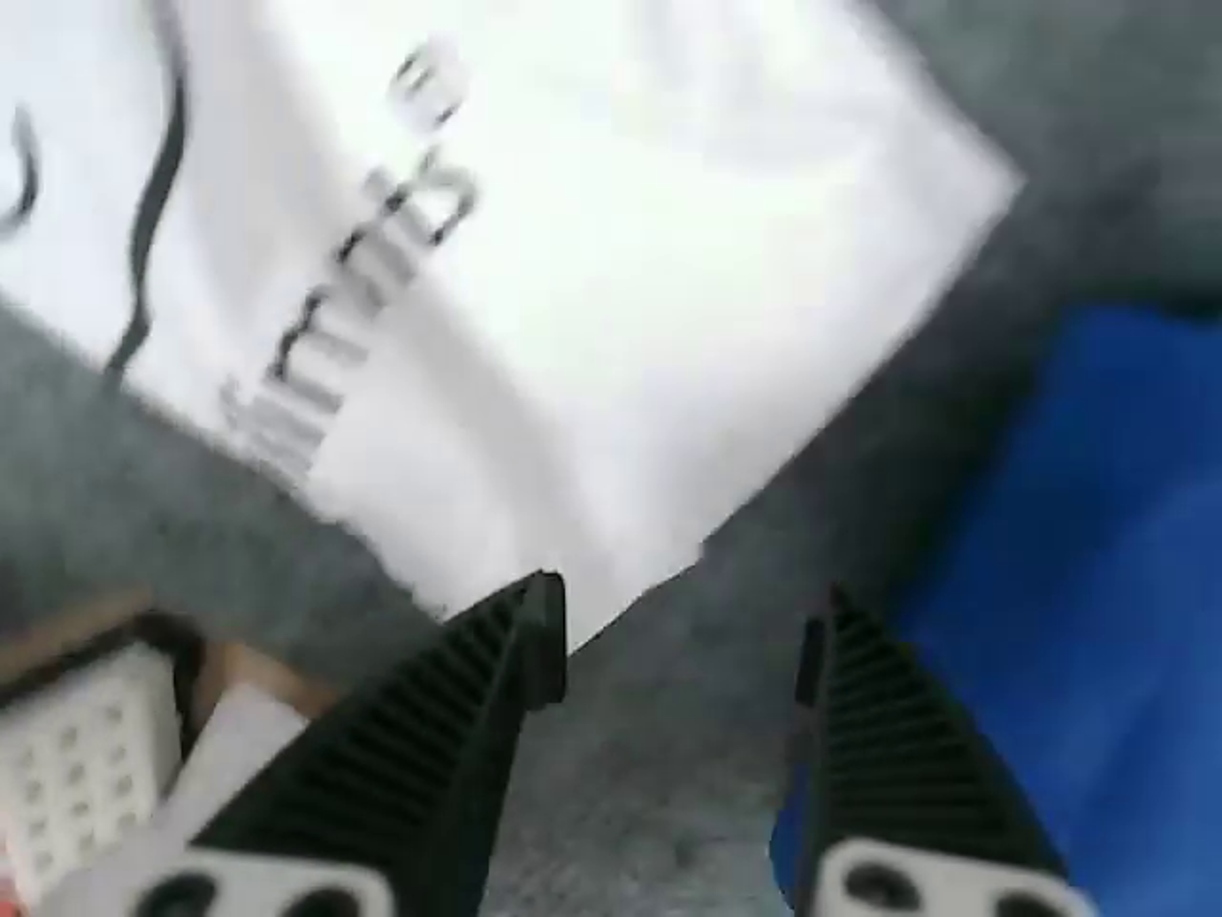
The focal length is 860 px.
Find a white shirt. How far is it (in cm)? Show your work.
Position in the image: (575, 251)
Edge pixels: (42, 323), (919, 323)
Apparent span = 919 - 42 = 877 px
Actual span: about 18.1 cm
Depth = focal length * actual span / apparent span = 860 * 18.1 / 877 = 17.7 cm
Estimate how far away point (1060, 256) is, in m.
0.189
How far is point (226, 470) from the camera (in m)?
0.184
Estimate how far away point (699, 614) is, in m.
0.210
